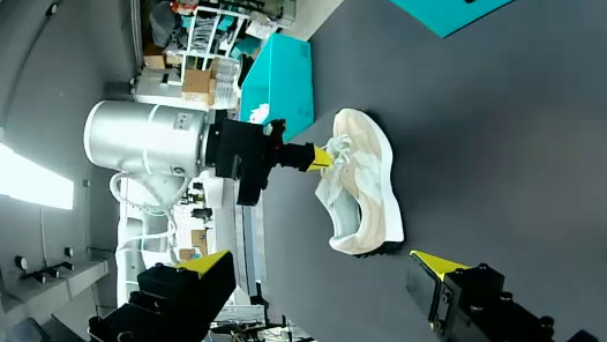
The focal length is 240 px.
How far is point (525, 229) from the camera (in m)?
0.22
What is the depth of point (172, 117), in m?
0.27
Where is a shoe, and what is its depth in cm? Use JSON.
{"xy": [356, 191], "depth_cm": 39.0}
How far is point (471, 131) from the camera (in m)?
0.30
